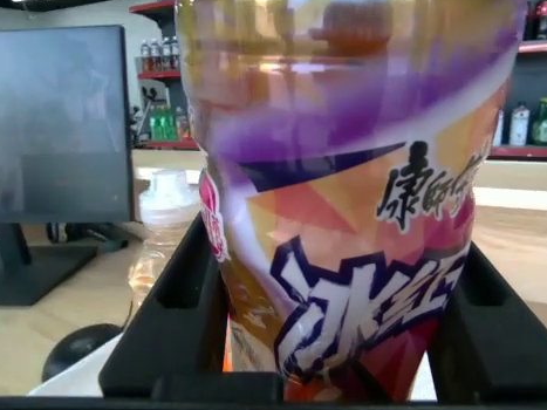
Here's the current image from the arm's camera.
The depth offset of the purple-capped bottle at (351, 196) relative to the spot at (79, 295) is -50.1 cm.
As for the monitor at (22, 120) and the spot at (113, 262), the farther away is the spot at (113, 262).
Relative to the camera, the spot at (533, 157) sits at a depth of 155.9 cm.
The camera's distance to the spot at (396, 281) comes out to 7.0 cm.
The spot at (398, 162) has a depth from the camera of 5.9 cm.
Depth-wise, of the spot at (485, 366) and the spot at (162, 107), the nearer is the spot at (485, 366).
